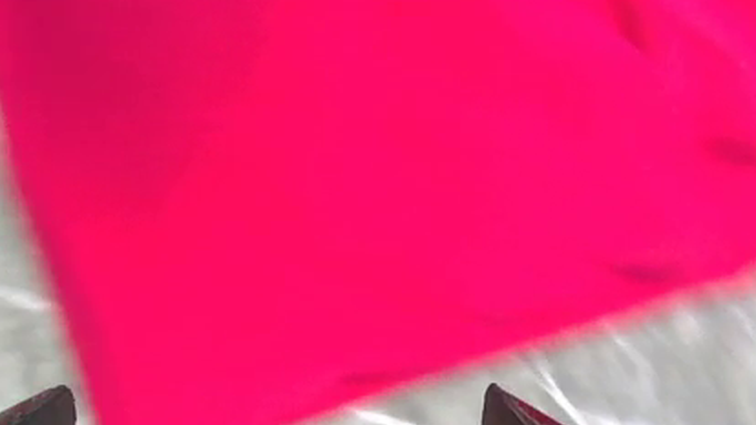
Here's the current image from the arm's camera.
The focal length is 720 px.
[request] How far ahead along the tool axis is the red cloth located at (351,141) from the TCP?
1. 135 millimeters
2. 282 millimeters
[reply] 1
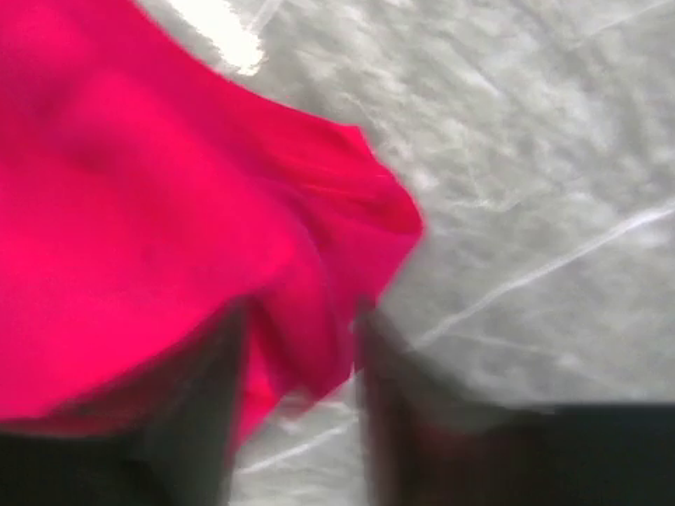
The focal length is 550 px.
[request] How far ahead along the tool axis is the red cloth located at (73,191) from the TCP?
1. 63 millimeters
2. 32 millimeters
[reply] 1
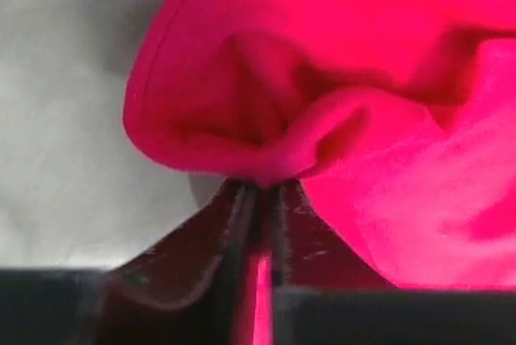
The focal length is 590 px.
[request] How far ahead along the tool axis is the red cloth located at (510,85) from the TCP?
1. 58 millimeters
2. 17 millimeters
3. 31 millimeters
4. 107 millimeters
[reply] 3
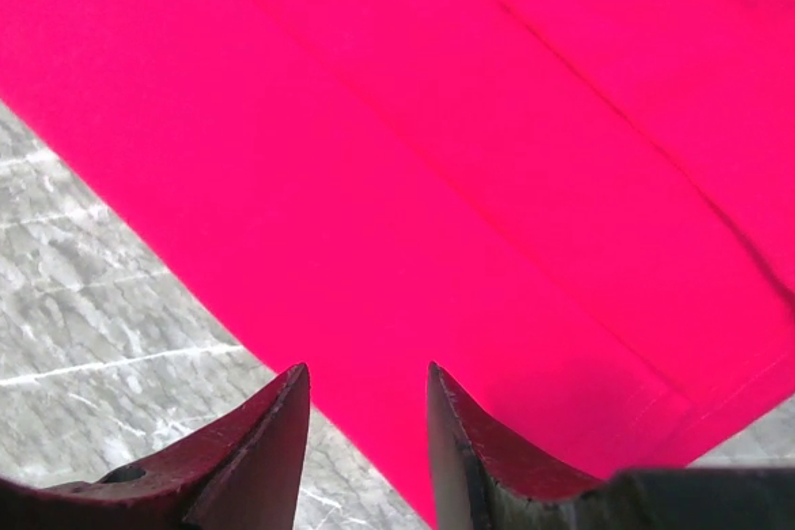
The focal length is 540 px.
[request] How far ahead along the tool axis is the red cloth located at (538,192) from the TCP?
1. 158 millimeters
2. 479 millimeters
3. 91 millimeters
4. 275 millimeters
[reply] 3
